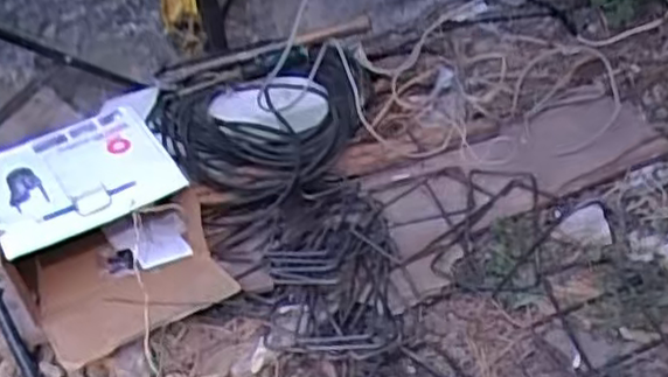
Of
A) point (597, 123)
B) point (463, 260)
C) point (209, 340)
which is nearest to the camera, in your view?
point (209, 340)

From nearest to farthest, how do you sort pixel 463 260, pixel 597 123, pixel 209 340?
1. pixel 209 340
2. pixel 463 260
3. pixel 597 123

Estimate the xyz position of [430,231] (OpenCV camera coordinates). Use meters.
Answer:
(0.125, 0.056, 1.063)

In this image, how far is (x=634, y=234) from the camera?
1046 millimetres

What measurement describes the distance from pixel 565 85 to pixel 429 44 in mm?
250

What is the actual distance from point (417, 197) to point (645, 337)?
13.69 inches

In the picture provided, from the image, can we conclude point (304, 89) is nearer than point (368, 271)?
No

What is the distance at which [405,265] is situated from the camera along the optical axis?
1023mm

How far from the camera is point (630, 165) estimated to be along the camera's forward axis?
44.66 inches

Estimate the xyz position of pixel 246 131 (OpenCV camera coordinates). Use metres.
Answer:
(-0.123, -0.081, 1.154)

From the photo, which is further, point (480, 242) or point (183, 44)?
point (183, 44)

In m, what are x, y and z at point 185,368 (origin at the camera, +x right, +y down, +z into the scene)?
(-0.166, 0.200, 0.905)

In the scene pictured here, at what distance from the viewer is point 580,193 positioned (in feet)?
3.592

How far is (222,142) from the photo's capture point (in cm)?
114.0

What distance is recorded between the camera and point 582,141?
1.172m

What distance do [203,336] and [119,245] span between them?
0.176m

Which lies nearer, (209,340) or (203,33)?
(209,340)

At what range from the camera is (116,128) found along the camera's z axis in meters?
1.015

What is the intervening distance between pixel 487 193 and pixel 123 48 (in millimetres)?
624

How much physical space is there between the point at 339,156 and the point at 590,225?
13.83 inches

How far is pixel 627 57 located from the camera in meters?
1.372

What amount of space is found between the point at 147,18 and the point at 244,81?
7.51 inches

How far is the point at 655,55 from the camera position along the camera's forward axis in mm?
1363
